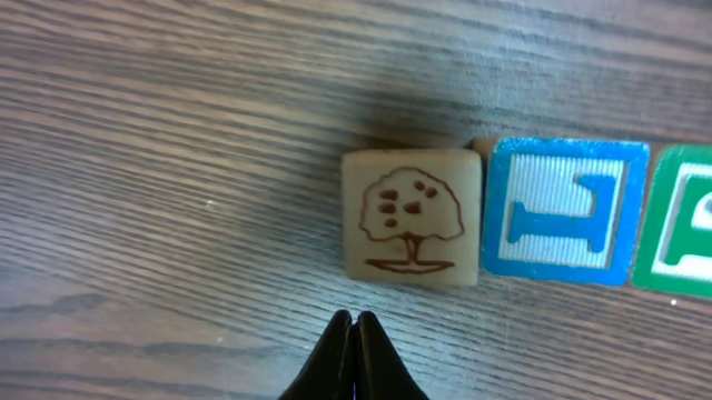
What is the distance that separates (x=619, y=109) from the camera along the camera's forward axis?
3.77 inches

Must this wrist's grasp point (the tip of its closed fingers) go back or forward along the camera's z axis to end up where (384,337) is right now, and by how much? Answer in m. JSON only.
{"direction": "back", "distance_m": 0.018}

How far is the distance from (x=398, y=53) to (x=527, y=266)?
67mm

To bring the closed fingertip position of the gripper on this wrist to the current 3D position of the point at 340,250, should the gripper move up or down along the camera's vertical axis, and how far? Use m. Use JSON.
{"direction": "up", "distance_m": 0.018}

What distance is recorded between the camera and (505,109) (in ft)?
0.330

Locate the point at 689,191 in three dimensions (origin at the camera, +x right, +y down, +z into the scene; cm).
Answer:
(6.5, -0.1, 6.9)

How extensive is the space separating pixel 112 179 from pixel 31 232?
4.5cm

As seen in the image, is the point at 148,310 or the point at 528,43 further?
the point at 148,310

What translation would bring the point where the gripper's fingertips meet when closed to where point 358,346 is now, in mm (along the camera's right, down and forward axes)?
(1, -4, -19)

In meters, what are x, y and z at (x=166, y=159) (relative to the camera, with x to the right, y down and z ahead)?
(-0.064, -0.013, 0.122)

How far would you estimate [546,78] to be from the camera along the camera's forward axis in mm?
97

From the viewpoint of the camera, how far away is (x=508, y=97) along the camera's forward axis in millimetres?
100

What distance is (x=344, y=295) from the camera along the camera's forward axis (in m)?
0.119

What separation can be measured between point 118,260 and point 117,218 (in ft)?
0.053

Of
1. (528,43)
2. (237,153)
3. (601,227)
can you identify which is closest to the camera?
(601,227)

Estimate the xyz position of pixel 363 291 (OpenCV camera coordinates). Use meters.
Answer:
(0.003, 0.030, 0.118)

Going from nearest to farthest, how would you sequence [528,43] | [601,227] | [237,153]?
[601,227]
[528,43]
[237,153]

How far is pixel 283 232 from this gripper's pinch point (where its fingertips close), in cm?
4.1

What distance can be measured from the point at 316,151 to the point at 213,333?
0.078m

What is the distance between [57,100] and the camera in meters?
0.126

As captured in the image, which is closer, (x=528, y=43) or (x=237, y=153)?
(x=528, y=43)

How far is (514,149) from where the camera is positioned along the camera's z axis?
0.074 m

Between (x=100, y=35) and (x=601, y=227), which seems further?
(x=100, y=35)

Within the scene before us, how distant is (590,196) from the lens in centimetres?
7.3

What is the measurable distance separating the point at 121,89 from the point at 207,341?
3.69 inches

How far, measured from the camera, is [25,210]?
137 millimetres

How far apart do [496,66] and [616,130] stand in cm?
3.7
